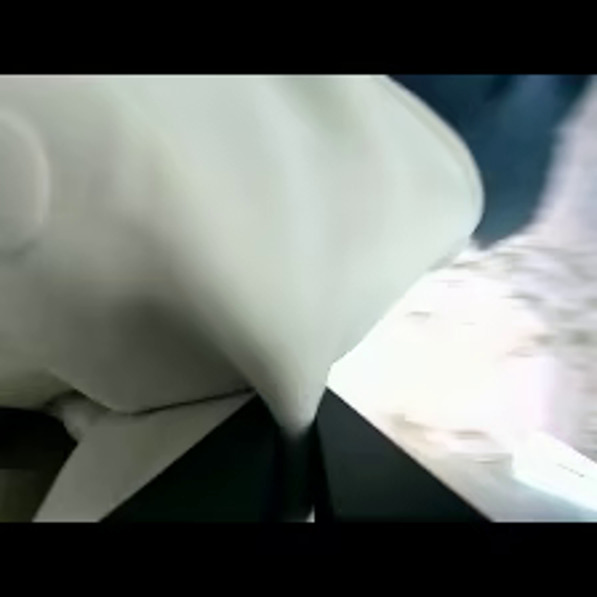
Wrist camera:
Q: How far off is point [558, 366] from whoever took this picture?
A: 66.5 cm
Q: How far off is point [489, 161] from whoever took this picture?
A: 47.2 cm
Q: How far off is point [449, 374] from whoever took this picture?
A: 59.8 cm
Q: How far off is point [470, 371] from whoever took this picture?
A: 61.1 cm
Q: How far off is point [414, 374] from whoever took this picture?
A: 57.8 cm
Q: How far off is point [483, 115] from whoever took this picture?
A: 44.4 cm
Q: How much is the distance from point [449, 374] to point [483, 115]?
A: 24.9 cm
